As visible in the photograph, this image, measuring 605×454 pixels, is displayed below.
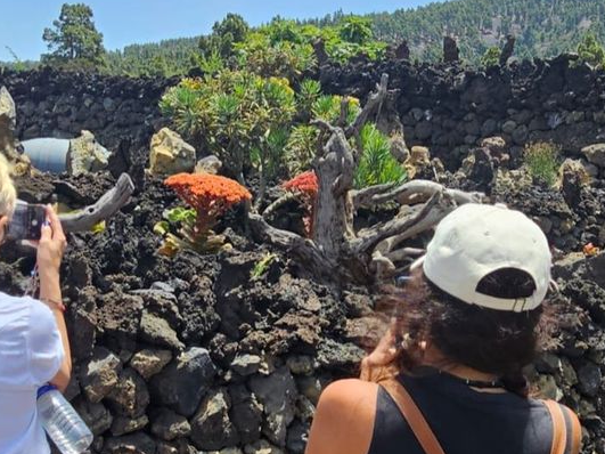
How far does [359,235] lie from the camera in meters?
6.43

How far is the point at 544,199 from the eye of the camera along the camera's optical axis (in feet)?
31.2

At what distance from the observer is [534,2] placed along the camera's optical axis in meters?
62.0

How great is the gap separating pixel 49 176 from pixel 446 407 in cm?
643

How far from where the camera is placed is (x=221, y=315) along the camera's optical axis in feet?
16.3

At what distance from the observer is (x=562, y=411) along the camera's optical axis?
168 cm

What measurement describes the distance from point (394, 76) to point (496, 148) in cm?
353

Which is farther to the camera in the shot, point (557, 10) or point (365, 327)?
point (557, 10)

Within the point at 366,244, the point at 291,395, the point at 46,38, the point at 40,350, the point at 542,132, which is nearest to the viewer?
the point at 40,350

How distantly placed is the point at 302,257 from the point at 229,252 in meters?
0.64

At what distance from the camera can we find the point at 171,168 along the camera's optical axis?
351 inches

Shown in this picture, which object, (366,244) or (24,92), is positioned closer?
(366,244)

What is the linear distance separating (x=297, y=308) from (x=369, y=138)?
3828mm

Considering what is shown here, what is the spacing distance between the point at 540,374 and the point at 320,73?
40.1ft

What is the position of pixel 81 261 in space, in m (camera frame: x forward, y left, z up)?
(4.62, 1.39, -0.22)

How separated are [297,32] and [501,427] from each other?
29151mm

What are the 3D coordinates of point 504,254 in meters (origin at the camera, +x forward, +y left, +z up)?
(1.58, -0.40, -0.06)

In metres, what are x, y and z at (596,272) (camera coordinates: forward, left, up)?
(6.66, -2.40, -0.38)

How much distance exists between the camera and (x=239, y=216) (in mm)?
6827

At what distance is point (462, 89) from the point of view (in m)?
16.0

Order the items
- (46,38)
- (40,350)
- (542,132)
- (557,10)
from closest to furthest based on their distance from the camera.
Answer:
(40,350) < (542,132) < (46,38) < (557,10)

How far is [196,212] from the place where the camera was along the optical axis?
21.0ft

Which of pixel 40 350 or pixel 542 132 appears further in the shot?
pixel 542 132
